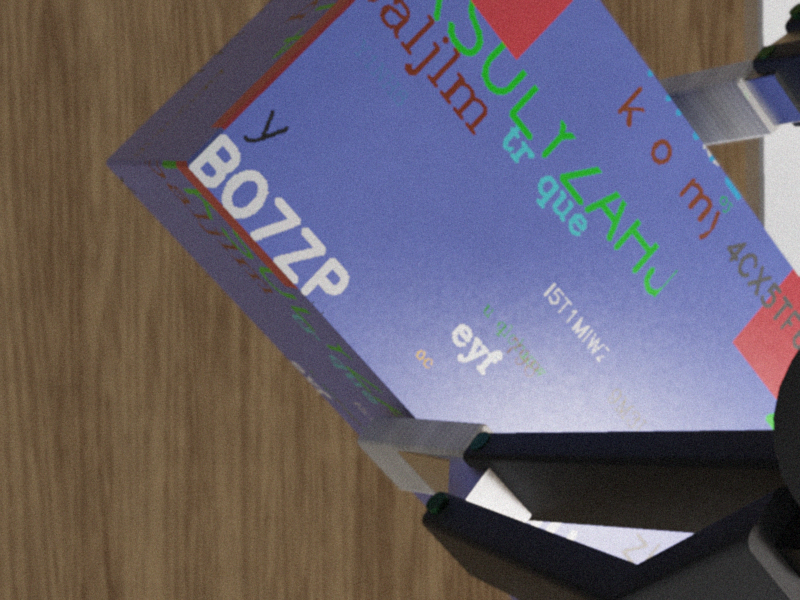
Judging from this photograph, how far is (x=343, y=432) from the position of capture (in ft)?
5.307

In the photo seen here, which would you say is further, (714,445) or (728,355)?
(728,355)

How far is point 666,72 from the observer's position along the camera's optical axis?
1.595 m

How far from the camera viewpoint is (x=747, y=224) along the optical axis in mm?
348

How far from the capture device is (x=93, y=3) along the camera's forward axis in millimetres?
1591

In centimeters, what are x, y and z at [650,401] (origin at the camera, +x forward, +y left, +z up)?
(34.0, -5.7, -2.3)

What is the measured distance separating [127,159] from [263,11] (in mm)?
52

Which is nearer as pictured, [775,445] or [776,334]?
[775,445]

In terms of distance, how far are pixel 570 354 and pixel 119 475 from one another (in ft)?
4.425

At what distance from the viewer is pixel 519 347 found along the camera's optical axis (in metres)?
0.323

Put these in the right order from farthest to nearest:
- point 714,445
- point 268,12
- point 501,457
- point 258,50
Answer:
point 268,12 > point 258,50 > point 501,457 > point 714,445

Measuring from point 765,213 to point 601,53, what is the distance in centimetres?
35.9

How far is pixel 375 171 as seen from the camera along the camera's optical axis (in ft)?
0.995

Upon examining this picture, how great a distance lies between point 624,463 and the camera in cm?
24.9

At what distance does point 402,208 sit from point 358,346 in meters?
0.030

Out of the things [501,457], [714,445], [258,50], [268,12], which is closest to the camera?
[714,445]

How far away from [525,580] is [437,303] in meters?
0.078

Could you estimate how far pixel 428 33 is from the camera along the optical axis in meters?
0.306

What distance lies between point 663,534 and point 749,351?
0.158 ft

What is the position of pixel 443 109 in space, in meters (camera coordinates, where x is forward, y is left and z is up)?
(0.309, -0.009, 0.040)

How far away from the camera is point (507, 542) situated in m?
0.254

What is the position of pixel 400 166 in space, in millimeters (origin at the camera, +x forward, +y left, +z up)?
(306, 0, 28)
